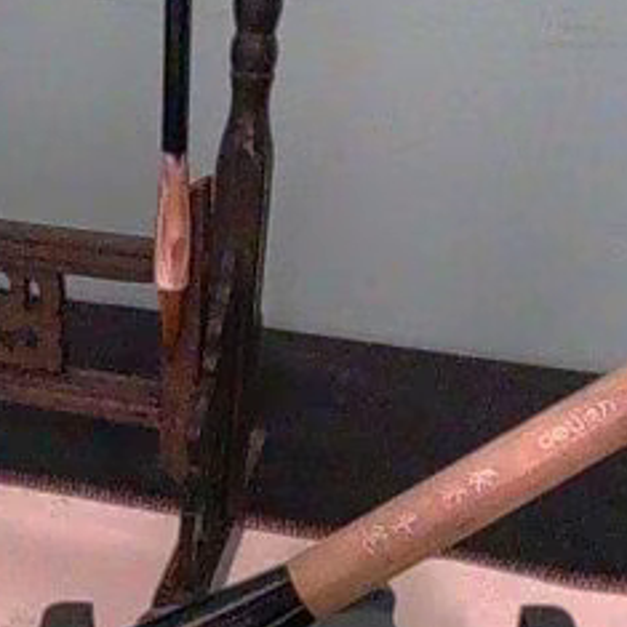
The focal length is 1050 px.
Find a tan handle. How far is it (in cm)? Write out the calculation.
Location: (612, 412)
Opposite edges: (467, 457), (500, 515)
Size in pixels = √((500 - 467)² + (515 - 457)²) = 67 px
True size ≈ 1.3 cm
Distance = focal length × true size / size in pixels = 1050 × 1.3 / 67 = 20.4 cm
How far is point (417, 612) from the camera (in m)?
0.319
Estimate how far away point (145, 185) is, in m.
0.489
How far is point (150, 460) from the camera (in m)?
0.385
